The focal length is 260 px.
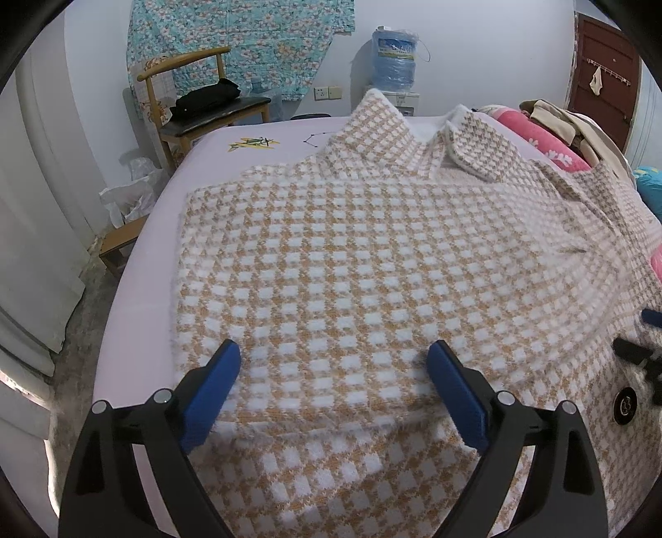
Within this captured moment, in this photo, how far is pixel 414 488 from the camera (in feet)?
0.24

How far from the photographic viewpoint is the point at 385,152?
0.21 m

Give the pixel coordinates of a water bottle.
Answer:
[393,52]

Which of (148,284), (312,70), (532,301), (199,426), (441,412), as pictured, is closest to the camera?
(199,426)

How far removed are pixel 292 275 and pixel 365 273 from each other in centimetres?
3.9

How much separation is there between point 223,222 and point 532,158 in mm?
432

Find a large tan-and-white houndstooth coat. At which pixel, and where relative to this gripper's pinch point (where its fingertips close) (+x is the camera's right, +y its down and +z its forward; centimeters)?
(351, 257), offset (1.2, -4.7, 1.2)

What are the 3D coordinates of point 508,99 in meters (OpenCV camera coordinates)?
(1.314, -1.325, 1.173)

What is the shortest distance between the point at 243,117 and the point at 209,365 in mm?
955

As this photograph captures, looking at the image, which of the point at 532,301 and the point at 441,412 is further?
the point at 532,301

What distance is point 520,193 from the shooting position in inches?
7.19

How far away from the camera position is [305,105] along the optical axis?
126.7 centimetres

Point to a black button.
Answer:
(624,408)

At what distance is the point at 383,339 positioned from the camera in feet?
0.37

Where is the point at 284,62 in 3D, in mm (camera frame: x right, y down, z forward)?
(-258, -1208, 1024)

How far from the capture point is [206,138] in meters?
0.32

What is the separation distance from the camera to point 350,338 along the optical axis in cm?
11.4

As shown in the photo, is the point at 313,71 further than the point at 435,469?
Yes

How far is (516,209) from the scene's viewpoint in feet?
0.53

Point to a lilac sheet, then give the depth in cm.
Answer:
(136, 290), 14.6 cm

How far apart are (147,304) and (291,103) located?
150.7 cm

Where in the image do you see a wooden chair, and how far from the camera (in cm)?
(198, 112), 70.7 cm
